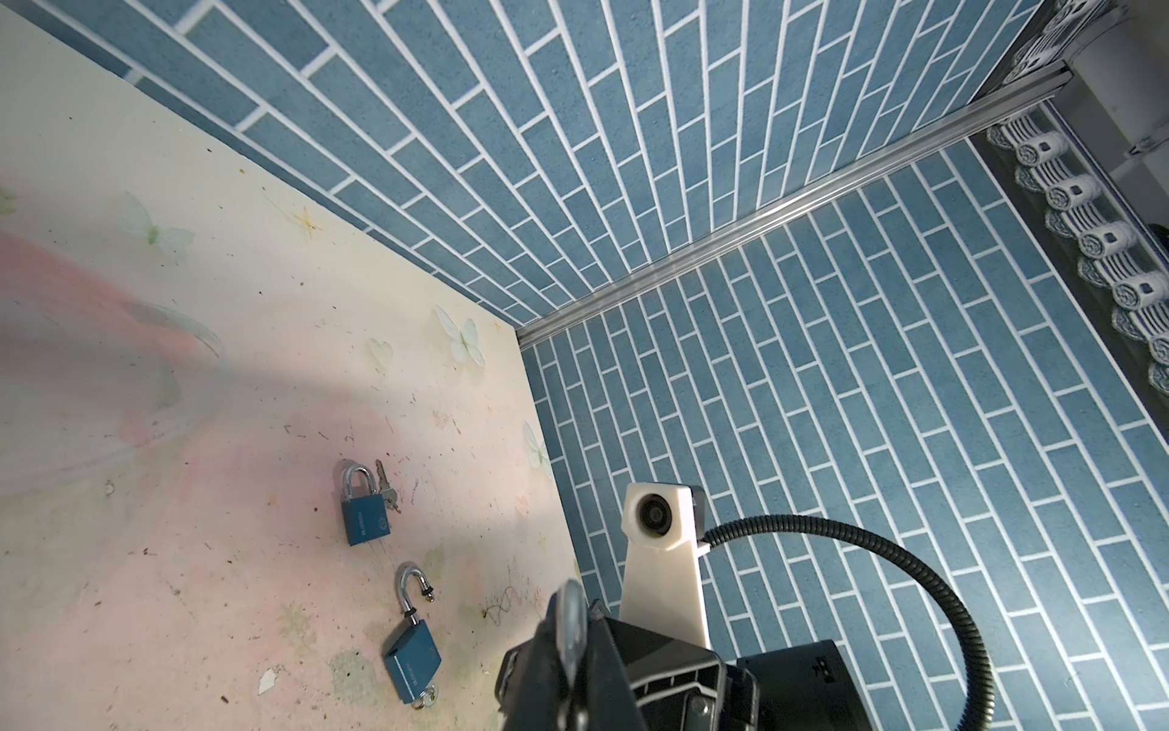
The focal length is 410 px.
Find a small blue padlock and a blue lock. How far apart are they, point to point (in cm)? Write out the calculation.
Small blue padlock: at (363, 511), depth: about 34.4 cm
Blue lock: at (411, 658), depth: about 33.7 cm
Gap across the image: about 11.9 cm
Depth gap = 34.4 - 33.7 = 0.7 cm
Distance = sqrt(gap across the image^2 + depth gap^2) = sqrt(11.9^2 + 0.7^2) = 11.9 cm
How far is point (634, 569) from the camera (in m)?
0.213
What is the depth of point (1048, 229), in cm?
61.4
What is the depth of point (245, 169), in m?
0.365
